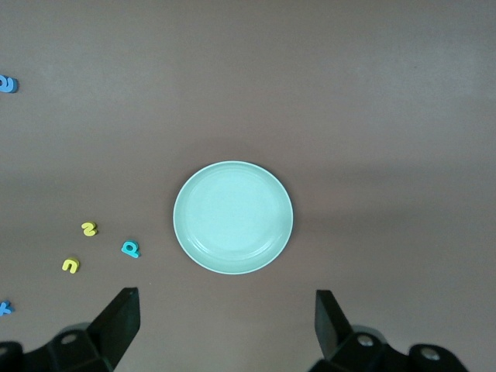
1. Is the green plate at pixel (233,217) more than 0.25 meters wide, edge to edge?
Options: Yes | No
No
2. If I'm looking through this camera, how far away is the green plate at pixel (233,217)?
Options: 0.257 meters | 0.518 meters
0.518 meters
